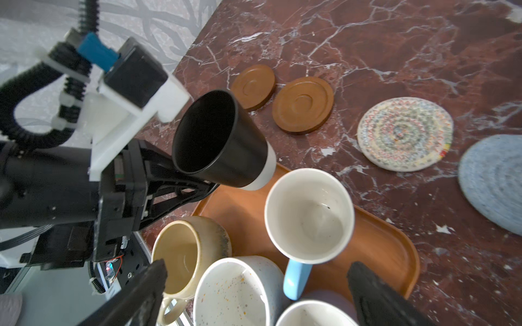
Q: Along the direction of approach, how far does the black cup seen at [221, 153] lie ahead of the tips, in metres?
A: In the gripper's forward direction, the gap from the tips to the black cup seen at [221, 153] measures 0.09 metres.
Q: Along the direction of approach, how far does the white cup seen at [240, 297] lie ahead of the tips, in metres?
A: In the gripper's forward direction, the gap from the tips to the white cup seen at [240, 297] measures 0.09 metres.
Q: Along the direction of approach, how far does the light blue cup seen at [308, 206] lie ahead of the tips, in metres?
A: In the gripper's forward direction, the gap from the tips to the light blue cup seen at [308, 206] measures 0.15 metres.
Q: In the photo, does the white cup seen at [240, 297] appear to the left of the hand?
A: yes
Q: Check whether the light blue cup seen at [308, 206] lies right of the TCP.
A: yes
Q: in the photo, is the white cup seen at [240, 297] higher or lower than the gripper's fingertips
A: In the photo, the white cup seen at [240, 297] appears lower than the gripper's fingertips.
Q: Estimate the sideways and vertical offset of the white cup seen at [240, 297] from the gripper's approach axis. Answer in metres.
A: To line the gripper up with the white cup seen at [240, 297] in its own frame, it should move 0.02 metres to the left and 0.19 metres down.
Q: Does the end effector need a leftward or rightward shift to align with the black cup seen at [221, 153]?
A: For alignment with the black cup seen at [221, 153], the direction of travel is left.
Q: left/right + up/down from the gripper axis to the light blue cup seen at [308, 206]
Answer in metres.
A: The sideways and vertical offset from the gripper's axis to the light blue cup seen at [308, 206] is 0.08 metres to the right and 0.08 metres down.
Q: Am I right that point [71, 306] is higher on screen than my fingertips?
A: No.
